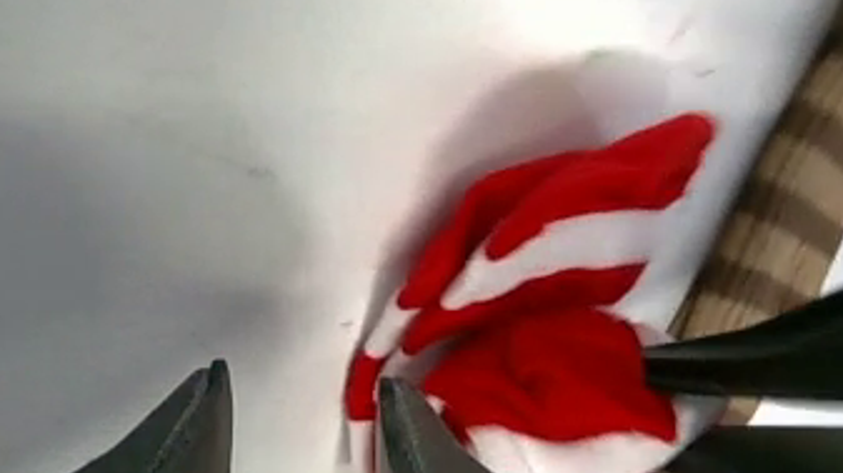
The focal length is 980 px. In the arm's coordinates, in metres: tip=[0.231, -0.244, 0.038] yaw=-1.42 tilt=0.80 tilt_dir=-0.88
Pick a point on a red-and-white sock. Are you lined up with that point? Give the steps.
Red-and-white sock: pixel (504, 321)
Spot straight below the gripper: (199, 318)
Offset right in the picture ≈ 0.058 m
Offset up in the picture ≈ -0.015 m
Picture right, in the arm's axes = (cos(yaw), sin(yaw)) = (cos(-1.42), sin(-1.42)) = (0.150, -0.989)
Picture up, in the arm's axes = (-sin(yaw), cos(yaw)) = (0.989, 0.150)
Move = offset right · picture right + offset up · picture up = 0.058 · (0.150, -0.989) + (-0.015) · (0.989, 0.150) = (-0.006, -0.060) m
Target = tip + move = (0.231, -0.244) + (-0.006, -0.060) = (0.225, -0.304) m
Length of the move = √((-0.006)² + (-0.060)²) = 0.060 m
Lined up (within 0.02 m)? 0.060 ≥ 0.02, so no
